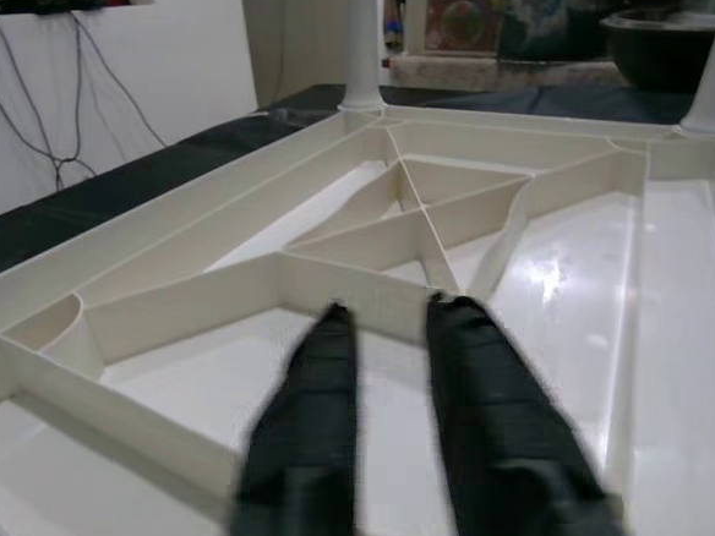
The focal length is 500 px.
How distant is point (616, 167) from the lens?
1.090 feet

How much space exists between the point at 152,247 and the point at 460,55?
96.7cm

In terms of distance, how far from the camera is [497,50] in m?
1.003

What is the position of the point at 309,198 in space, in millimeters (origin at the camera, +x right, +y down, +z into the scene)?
(-35, -50, 362)

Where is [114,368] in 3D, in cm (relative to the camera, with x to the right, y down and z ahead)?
(-10.0, 4.2, 20.2)

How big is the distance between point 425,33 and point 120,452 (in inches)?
42.63

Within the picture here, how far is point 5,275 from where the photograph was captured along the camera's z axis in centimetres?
21.0

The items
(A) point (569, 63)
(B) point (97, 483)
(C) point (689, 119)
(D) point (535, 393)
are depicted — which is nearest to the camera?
(D) point (535, 393)

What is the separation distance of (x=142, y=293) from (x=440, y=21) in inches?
40.26

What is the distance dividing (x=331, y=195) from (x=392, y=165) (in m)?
0.058

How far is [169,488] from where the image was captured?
149 millimetres

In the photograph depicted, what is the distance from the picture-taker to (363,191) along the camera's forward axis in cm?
30.8

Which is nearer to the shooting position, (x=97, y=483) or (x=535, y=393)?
(x=535, y=393)

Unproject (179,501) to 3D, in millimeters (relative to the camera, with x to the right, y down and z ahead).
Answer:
(-53, 69, 145)

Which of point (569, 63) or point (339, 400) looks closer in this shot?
point (339, 400)

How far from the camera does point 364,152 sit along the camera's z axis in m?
0.431

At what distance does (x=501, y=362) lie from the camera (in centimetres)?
7.4

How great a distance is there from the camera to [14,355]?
182 mm

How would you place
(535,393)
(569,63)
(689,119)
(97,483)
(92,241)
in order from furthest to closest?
1. (569,63)
2. (689,119)
3. (92,241)
4. (97,483)
5. (535,393)

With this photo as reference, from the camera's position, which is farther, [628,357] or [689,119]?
[689,119]

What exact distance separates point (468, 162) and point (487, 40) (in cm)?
72.4

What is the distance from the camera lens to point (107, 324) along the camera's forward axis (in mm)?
201

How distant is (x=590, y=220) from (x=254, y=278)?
0.202 meters
